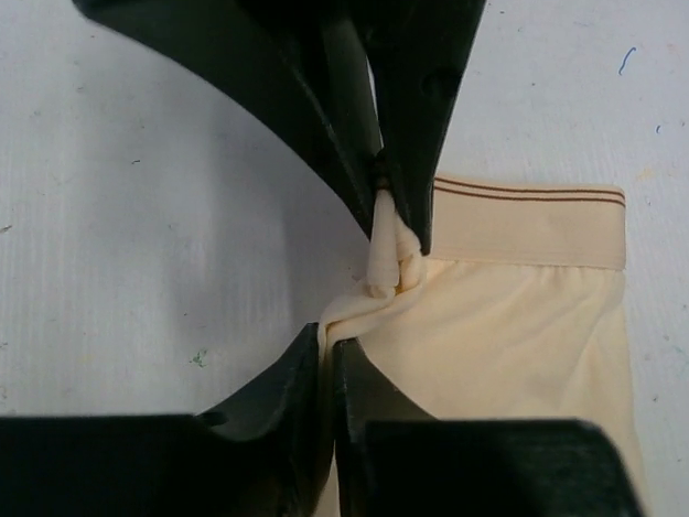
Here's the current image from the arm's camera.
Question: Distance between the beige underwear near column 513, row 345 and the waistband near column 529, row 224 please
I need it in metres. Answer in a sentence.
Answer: Taking depth into account, the beige underwear near column 513, row 345 and the waistband near column 529, row 224 are 0.051m apart.

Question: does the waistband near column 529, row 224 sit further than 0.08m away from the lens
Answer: Yep.

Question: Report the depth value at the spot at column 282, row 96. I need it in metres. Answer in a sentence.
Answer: The camera sees the spot at column 282, row 96 at a depth of 0.088m.

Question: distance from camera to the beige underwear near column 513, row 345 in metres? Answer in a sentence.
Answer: From the viewpoint of this photo, the beige underwear near column 513, row 345 is 0.173m away.

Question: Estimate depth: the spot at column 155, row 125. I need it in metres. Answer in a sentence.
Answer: The spot at column 155, row 125 sits 0.186m from the camera.

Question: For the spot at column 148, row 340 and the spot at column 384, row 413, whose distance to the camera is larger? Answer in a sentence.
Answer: In terms of distance to the camera, between the spot at column 148, row 340 and the spot at column 384, row 413 the larger belongs to the spot at column 148, row 340.

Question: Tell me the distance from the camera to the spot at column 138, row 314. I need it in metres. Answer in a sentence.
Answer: The distance between the camera and the spot at column 138, row 314 comes out to 0.166m.

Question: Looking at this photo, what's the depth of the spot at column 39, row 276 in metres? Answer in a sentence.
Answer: The range from the camera to the spot at column 39, row 276 is 0.163m.

